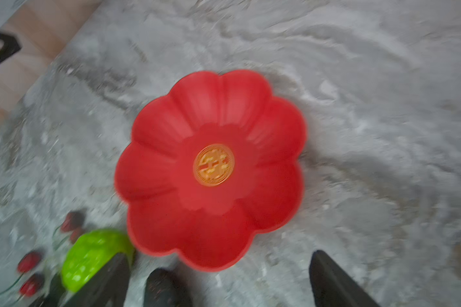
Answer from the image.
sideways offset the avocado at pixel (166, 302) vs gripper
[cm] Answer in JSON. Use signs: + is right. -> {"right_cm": -5.2}
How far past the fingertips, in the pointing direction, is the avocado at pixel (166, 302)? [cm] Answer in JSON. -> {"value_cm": 7.2}
